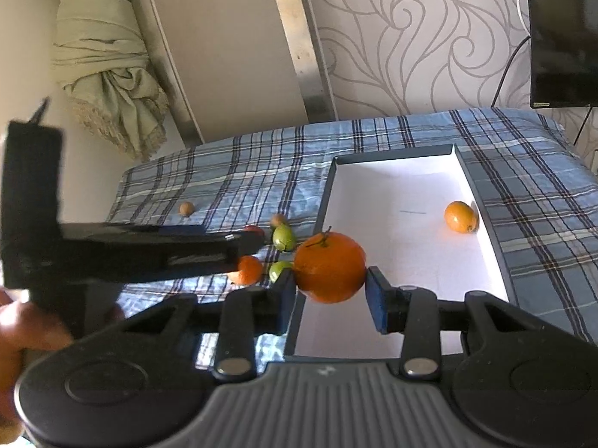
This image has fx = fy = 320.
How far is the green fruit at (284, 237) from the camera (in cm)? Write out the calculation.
Actual span ≈ 3.1 cm
Endpoints: (284, 224), (284, 250)
Apparent span = 250 − 224 = 26 px
Depth = focal length × actual span / apparent span = 320 × 3.1 / 26 = 38.2 cm
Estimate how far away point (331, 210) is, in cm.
38.4
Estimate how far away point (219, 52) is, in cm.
62.0
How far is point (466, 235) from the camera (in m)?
0.316
